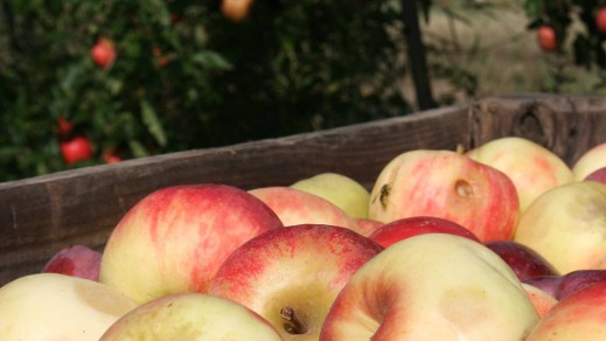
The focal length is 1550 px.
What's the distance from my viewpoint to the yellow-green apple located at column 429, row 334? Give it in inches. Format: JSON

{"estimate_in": 24}

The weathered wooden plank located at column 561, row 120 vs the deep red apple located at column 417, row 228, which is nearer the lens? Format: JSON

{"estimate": "deep red apple"}

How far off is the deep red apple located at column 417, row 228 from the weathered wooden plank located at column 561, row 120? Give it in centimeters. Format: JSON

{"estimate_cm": 37}

